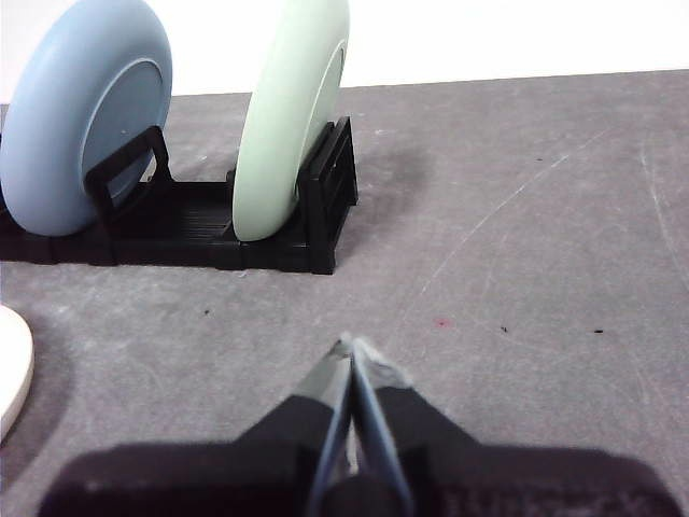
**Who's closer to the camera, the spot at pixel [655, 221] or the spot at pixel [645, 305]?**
the spot at pixel [645, 305]

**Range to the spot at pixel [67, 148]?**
32.1cm

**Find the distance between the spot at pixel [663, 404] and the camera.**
24.3cm

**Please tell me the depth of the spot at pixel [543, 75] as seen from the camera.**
70.3cm

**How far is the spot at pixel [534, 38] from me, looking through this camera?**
67.8cm

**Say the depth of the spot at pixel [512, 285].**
32.9cm

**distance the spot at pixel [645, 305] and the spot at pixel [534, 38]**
50.9cm

